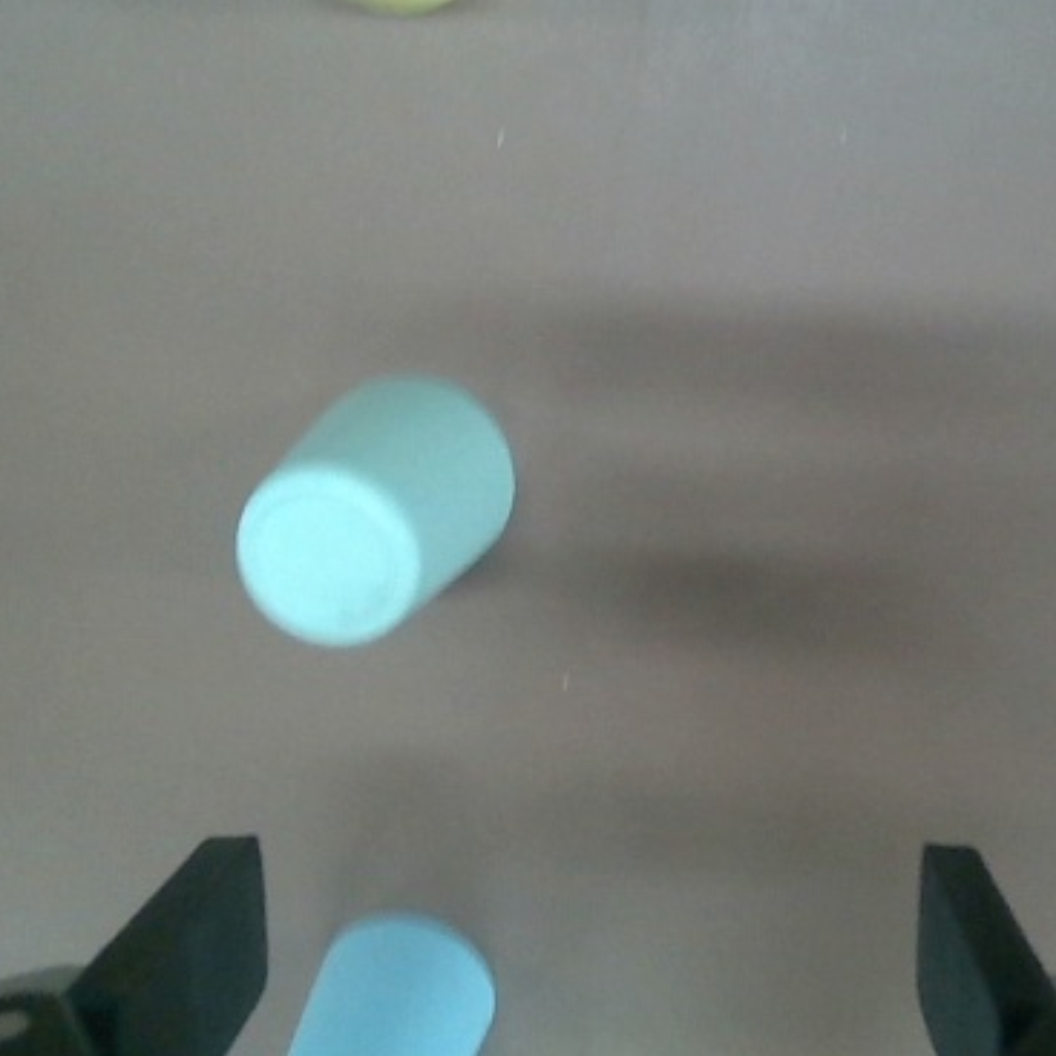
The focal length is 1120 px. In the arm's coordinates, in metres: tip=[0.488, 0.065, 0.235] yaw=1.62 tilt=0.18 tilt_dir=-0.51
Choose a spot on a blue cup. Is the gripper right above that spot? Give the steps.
Blue cup: at (378, 1037)
Where the gripper would land: (705, 453)
Gap right in the picture ≈ -0.118 m
Gap up in the picture ≈ -0.210 m
Picture right, in the arm's axes = (cos(yaw), sin(yaw)) = (cos(1.62), sin(1.62)) = (-0.049, 0.999)
Picture up, in the arm's axes = (-sin(yaw), cos(yaw)) = (-0.999, -0.049)
Move = gap right * picture right + gap up * picture up = -0.118 * (-0.049, 0.999) + (-0.210) * (-0.999, -0.049) = (0.216, -0.108) m
Goal = tip + move = (0.488, 0.065) + (0.216, -0.108) = (0.704, -0.043) m
Distance to move = sqrt(0.216^2 + (-0.108)^2) = 0.241 m
Lined up (within 0.02 m)? 0.241 >= 0.02, so no
